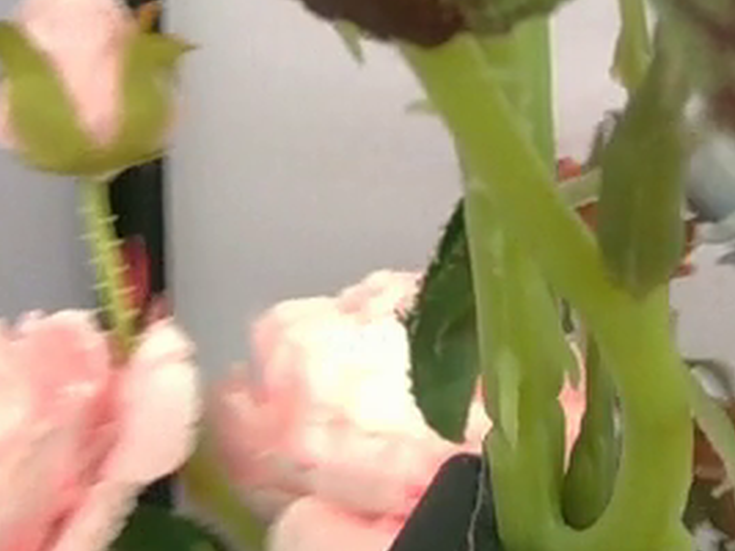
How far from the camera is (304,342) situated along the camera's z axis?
19.8 cm

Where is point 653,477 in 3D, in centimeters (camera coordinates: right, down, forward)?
(2.1, 1.5, 8.0)

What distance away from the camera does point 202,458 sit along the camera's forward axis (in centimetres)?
20.3

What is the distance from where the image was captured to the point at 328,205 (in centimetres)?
61.4

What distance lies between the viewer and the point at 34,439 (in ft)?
0.570

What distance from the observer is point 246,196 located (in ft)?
2.057

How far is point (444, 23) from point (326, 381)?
5.04 inches

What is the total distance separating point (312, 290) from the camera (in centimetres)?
63.5

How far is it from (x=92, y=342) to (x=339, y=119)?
420 mm

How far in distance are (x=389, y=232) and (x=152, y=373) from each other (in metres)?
0.429

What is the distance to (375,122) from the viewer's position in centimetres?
58.8

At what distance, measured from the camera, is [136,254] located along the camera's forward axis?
0.628 meters

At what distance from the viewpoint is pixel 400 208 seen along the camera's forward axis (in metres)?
0.602

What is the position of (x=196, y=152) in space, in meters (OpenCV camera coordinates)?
(-0.094, -0.070, 0.627)

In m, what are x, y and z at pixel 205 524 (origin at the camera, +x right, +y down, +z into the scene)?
(-0.028, 0.043, 0.203)

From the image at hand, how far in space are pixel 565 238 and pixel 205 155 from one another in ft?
1.851
